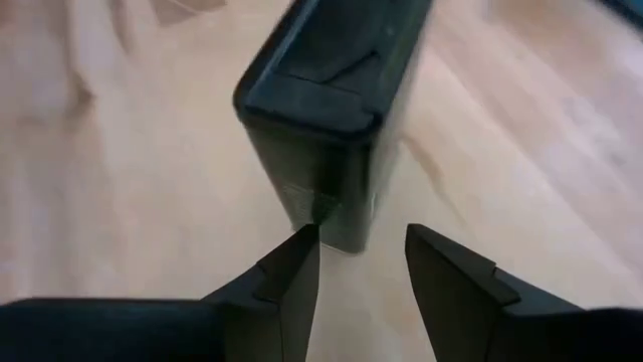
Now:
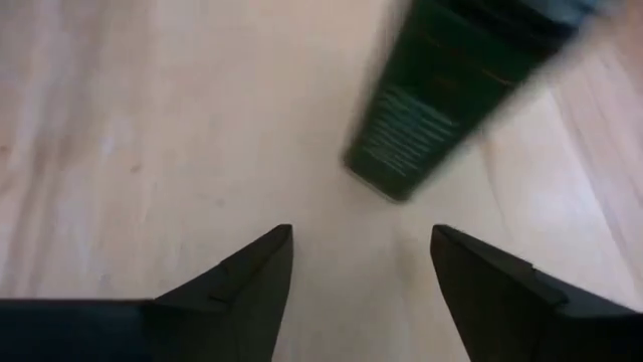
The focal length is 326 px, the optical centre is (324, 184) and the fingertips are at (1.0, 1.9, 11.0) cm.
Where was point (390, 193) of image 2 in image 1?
[345, 249]
